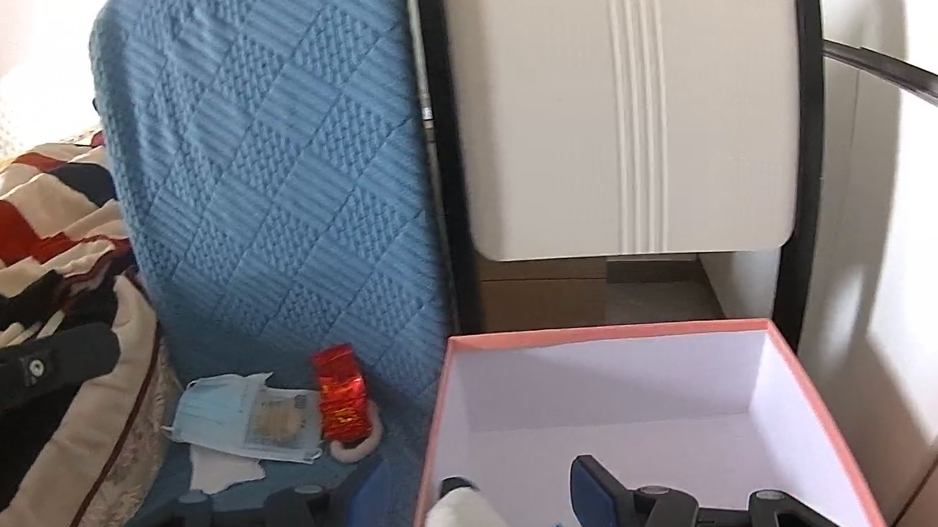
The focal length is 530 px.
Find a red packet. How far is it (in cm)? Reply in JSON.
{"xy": [337, 370], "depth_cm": 55.0}
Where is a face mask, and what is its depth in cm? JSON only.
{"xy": [238, 415], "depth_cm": 54.2}
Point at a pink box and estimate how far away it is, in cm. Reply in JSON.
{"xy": [706, 409], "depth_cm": 50.6}
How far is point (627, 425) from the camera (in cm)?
52.1
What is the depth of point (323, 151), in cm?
43.0
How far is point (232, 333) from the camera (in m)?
0.554
